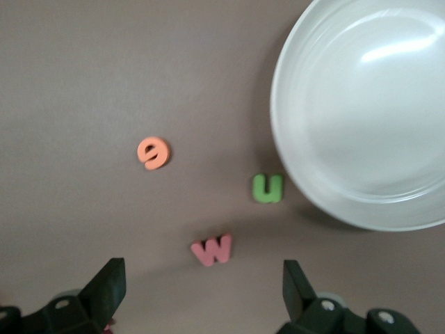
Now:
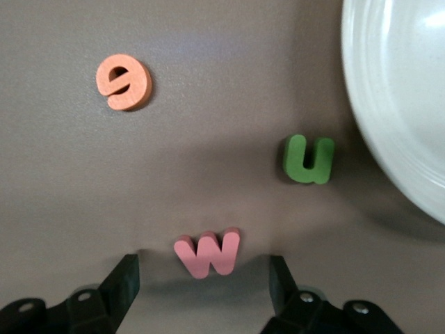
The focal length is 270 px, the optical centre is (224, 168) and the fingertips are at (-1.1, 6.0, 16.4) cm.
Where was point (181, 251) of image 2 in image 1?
[196, 250]
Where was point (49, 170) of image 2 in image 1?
[110, 207]
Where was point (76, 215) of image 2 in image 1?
[128, 233]
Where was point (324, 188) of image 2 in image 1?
[278, 204]
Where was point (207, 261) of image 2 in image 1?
[212, 255]
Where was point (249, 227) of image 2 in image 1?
[236, 232]
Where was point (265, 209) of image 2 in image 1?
[244, 220]
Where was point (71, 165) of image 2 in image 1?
[123, 204]
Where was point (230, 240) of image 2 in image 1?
[225, 241]
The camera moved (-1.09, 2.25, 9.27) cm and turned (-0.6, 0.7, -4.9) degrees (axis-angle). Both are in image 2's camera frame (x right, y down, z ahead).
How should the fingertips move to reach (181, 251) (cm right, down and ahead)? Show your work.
Match in image 1: (196, 250)
Lens distortion: small
Without the rotation = (196, 250) rotated by (0.6, -0.7, 4.9) degrees = (186, 244)
Disparity in y = 244 - 251 = -7 px, too small to triangulate
Depth by eye ≈ 14.6 cm
Right of the camera = (x - centre x) * depth / focal length = (181 - 224) * 14.6 / 270 = -2.3 cm
Down from the camera = (y - centre y) * depth / focal length = (251 - 168) * 14.6 / 270 = 4.5 cm
Offset = (right, down, depth) - fingertips = (-2.3, 4.5, 14.6) - (-1.1, 6.0, 16.4) = (-1.2, -1.5, -1.8) cm
Is that point where the fingertips would close? maybe
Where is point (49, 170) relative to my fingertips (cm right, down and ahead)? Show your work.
Match in image 1: (110, 207)
Lens distortion: small
Without the rotation = (110, 207) rotated by (0.6, -0.7, 4.9) degrees = (103, 194)
Disparity in x = 103 - 49 = 54 px
Pixels from centre = 103 - 224 = -121 px
Depth = (focal length * move right - pixels from centre * move ahead) / disparity = (270 * (-1.09) - (-121) * 9.27) / 54 = (-294.3 - (-1121.67)) / 54 = 827.37 / 54 = 15.3 cm
Right of the camera ≈ -10.1 cm
Down from the camera ≈ 0.1 cm
Offset = (right, down, depth) - fingertips = (-10.1, 0.1, 15.3) - (-1.1, 6.0, 16.4) = (-9.0, -5.9, -1.1) cm
Is that point where the fingertips would close? no
